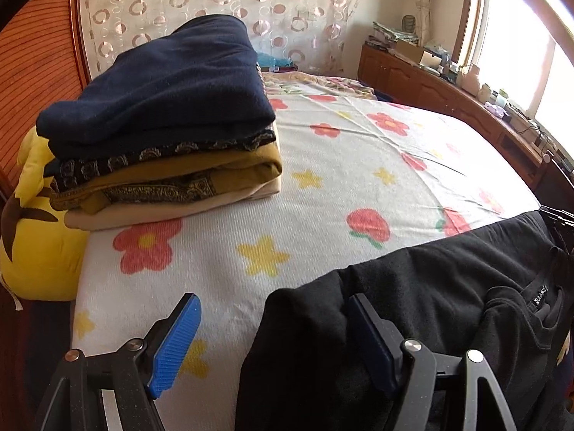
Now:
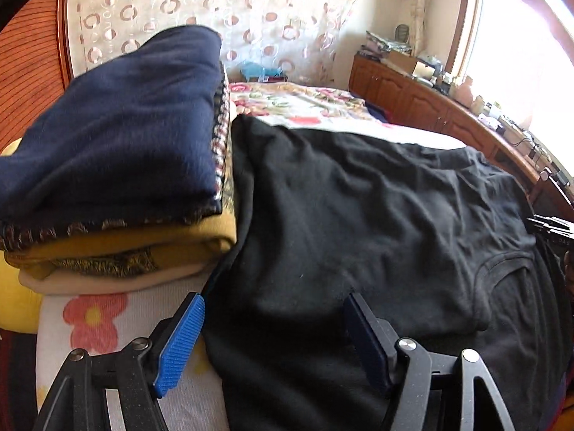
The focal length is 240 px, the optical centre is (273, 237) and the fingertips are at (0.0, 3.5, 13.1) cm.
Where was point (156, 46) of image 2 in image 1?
[193, 31]
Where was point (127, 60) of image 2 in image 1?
[170, 41]
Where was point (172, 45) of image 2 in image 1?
[209, 29]
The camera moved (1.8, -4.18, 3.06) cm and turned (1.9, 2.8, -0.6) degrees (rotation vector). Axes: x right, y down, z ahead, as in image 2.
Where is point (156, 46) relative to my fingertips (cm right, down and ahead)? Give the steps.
In image 1: (193, 31)
Lens distortion: too large to triangulate
Depth by eye ≈ 15.3 cm
Right of the camera ≈ -11.2 cm
Down from the camera ≈ -18.2 cm
From the fingertips = (right, down, depth) - fingertips = (-11.2, -18.2, 15.3) - (0.0, 3.5, 13.1) = (-11.2, -21.7, 2.2) cm
Between the fingers? no
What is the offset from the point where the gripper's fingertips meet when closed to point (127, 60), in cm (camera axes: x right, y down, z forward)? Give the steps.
In image 1: (170, 41)
Lens distortion: too large to triangulate
Depth by eye ≈ 13.9 cm
Right of the camera ≈ -13.0 cm
Down from the camera ≈ -15.8 cm
From the fingertips = (right, down, depth) - fingertips = (-13.0, -15.8, 13.9) - (0.0, 3.5, 13.1) = (-13.0, -19.3, 0.8) cm
Between the fingers? no
